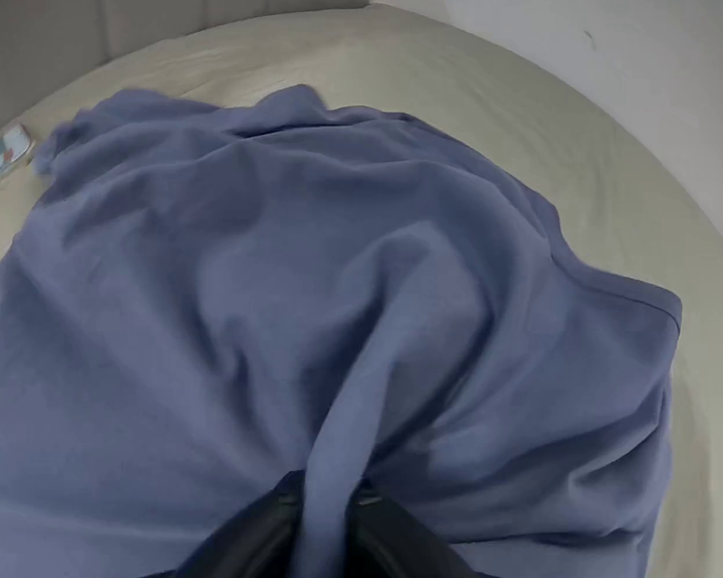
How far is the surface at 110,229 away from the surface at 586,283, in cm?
25.3 cm
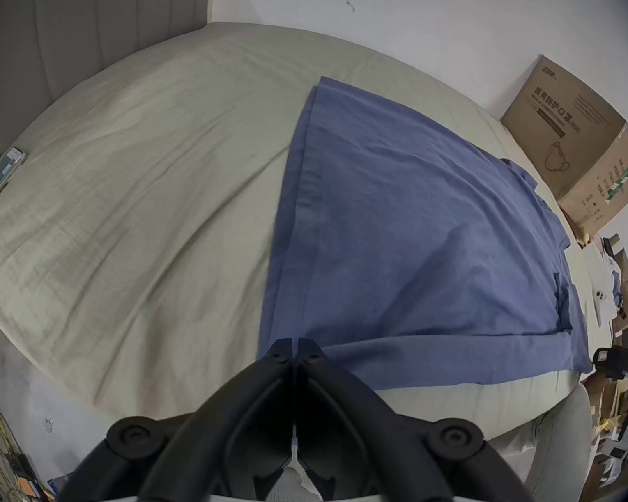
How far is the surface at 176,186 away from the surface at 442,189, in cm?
29.5 cm
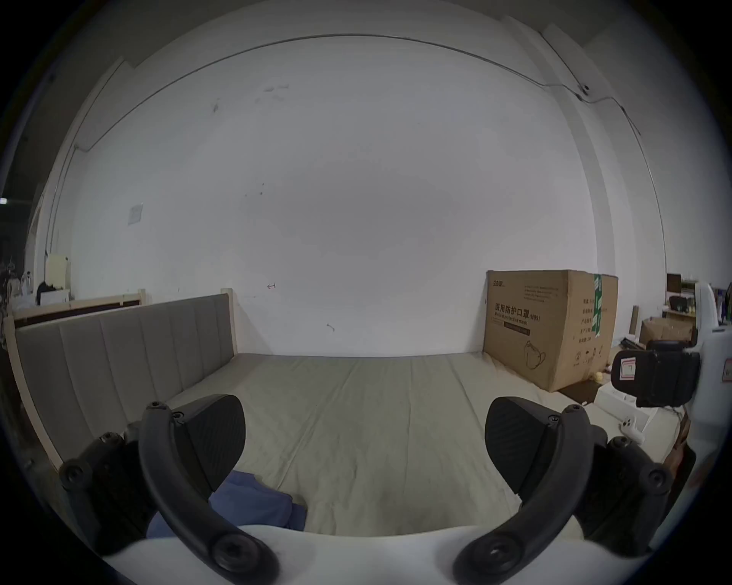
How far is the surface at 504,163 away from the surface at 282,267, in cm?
157.8 cm
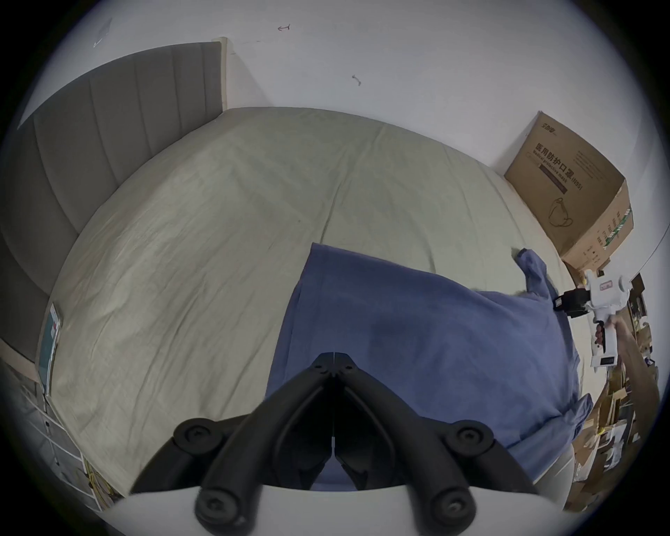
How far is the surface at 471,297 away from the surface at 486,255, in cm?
12.4 cm
